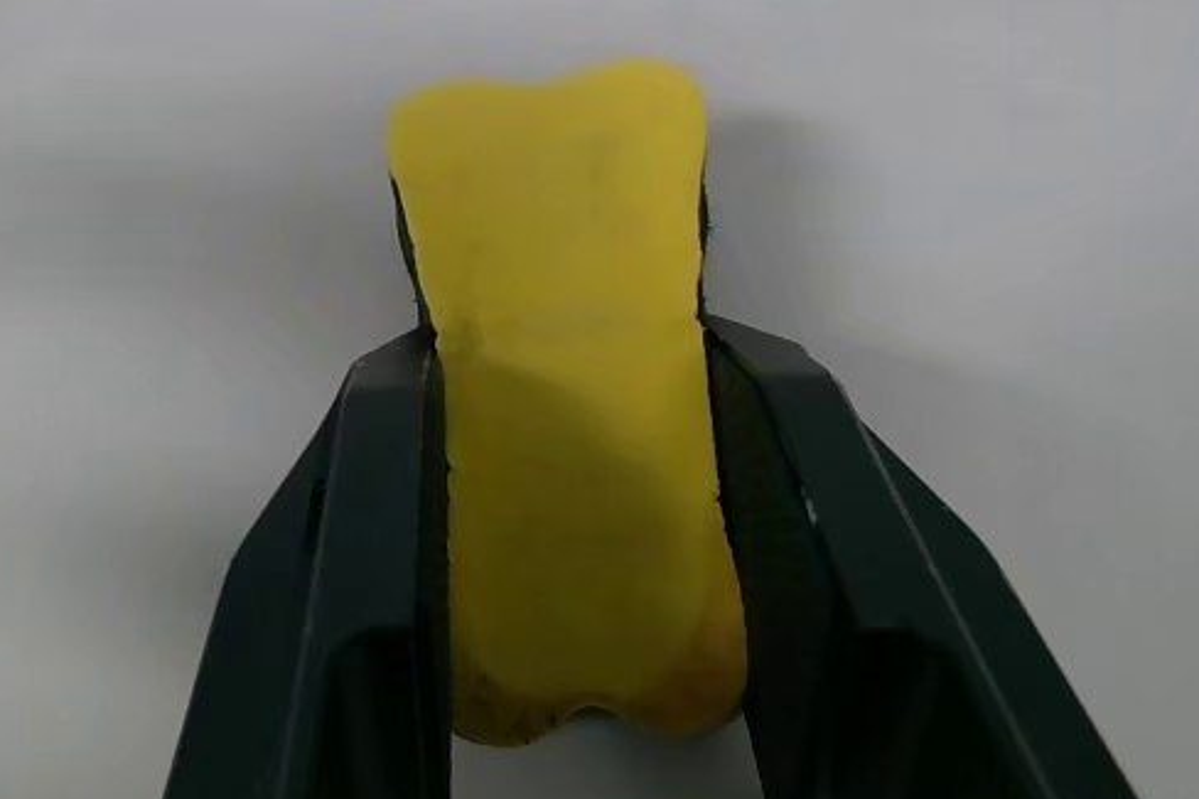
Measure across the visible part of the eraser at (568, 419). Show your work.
Physical span ~ 6.2 cm
Edges: (542, 82), (592, 707)
Span in pixels = sqrt((592 - 542)**2 + (707 - 82)**2) = 627 px
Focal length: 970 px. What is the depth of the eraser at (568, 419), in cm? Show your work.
Distance from the camera = focal length * physical span / span in pixels = 970 * 6.2 / 627 = 9.6 cm
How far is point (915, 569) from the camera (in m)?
0.065
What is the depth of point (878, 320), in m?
0.118
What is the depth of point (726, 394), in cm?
8.8
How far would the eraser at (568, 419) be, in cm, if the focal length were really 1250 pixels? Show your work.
Distance from the camera = focal length * physical span / span in pixels = 1250 * 6.2 / 627 = 12.4 cm
